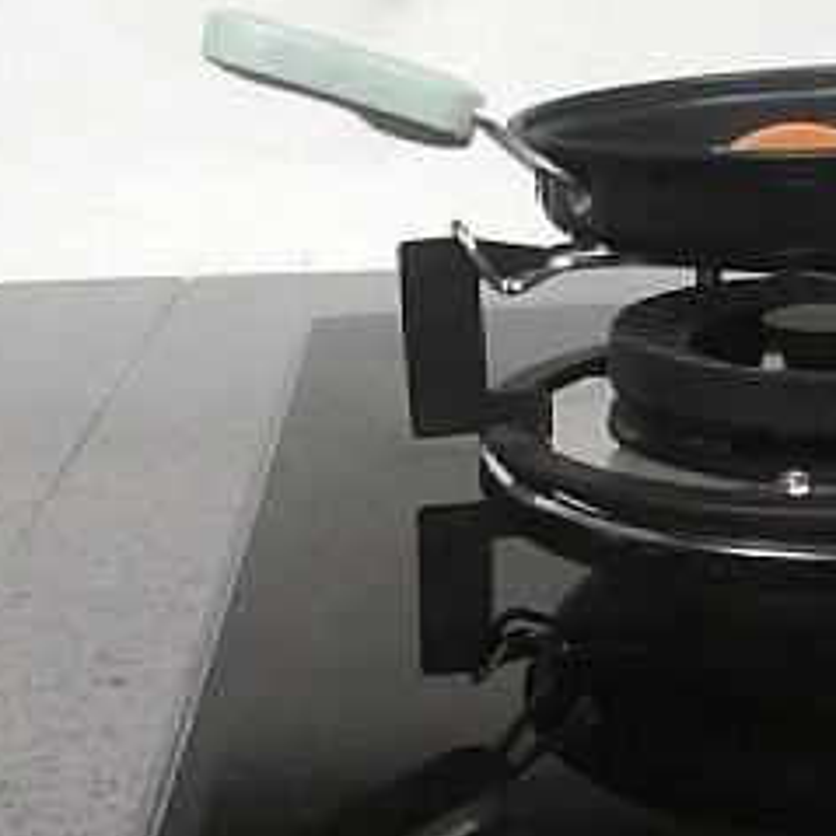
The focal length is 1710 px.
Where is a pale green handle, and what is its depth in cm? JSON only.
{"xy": [344, 78], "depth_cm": 37.6}
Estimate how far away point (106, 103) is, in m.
0.678
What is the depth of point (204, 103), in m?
0.679
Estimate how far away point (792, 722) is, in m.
0.321
